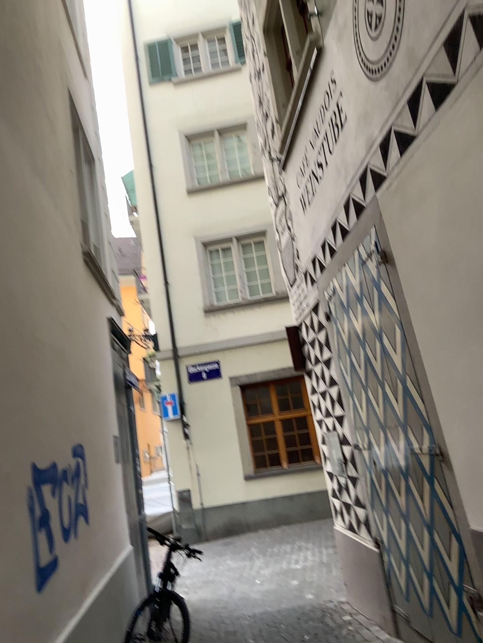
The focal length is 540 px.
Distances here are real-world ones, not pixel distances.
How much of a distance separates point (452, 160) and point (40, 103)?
324cm

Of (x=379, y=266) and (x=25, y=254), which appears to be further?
(x=379, y=266)

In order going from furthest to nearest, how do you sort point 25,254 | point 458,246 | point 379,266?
point 379,266 → point 25,254 → point 458,246

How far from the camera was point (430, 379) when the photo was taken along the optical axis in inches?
113

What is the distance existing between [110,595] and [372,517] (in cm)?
221

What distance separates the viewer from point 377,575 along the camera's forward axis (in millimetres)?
4406

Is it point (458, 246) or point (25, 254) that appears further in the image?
point (25, 254)

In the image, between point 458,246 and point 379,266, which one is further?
point 379,266

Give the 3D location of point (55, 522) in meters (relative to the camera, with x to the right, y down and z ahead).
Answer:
(-1.04, 1.13, 2.99)

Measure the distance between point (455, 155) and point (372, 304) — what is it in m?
1.38

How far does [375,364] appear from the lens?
366 cm

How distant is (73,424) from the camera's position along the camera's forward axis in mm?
3846

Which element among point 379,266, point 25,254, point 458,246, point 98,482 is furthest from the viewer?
point 98,482

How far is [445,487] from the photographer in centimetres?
288

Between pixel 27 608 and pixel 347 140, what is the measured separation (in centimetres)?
313

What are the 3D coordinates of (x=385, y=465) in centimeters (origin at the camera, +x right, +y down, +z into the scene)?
(100, 102, 377)

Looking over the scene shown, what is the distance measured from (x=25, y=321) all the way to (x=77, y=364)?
1605 millimetres

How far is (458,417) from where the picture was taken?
263 centimetres

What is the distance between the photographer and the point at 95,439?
4707 mm

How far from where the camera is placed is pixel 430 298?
273 cm

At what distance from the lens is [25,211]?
3152mm

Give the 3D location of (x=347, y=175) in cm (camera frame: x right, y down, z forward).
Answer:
(69, -95, 355)

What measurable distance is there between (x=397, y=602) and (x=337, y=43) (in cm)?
393
